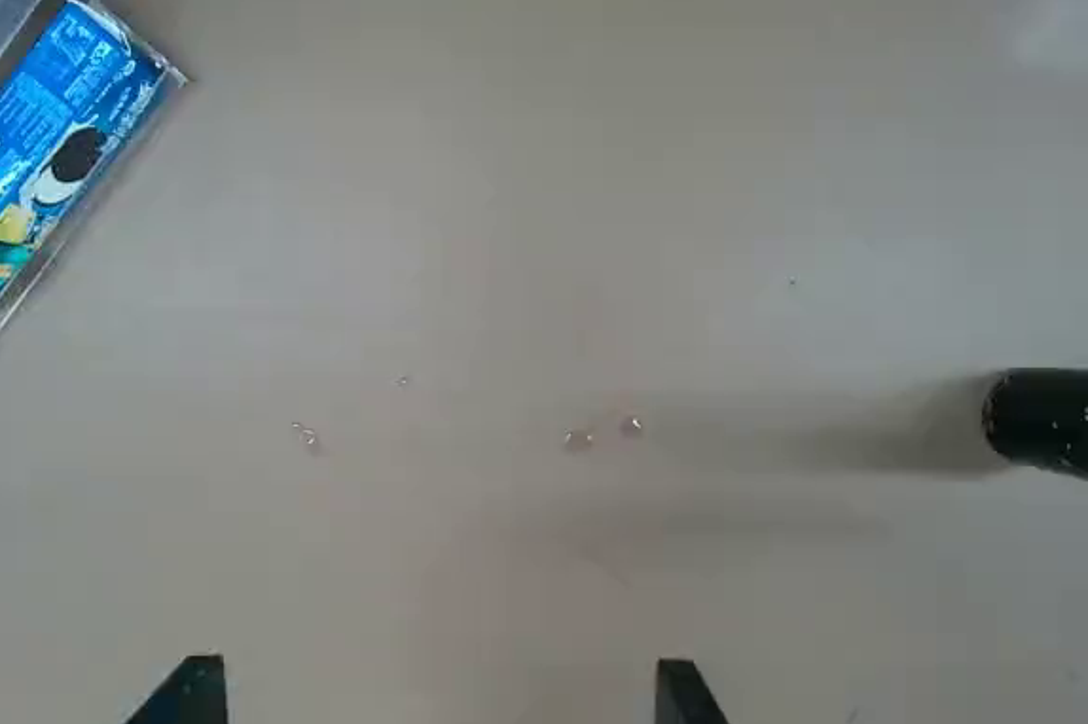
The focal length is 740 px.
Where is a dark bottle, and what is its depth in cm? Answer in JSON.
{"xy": [1035, 412], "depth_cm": 58.2}
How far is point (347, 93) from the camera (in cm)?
59.6
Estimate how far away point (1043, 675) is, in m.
0.673
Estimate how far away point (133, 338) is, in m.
0.615
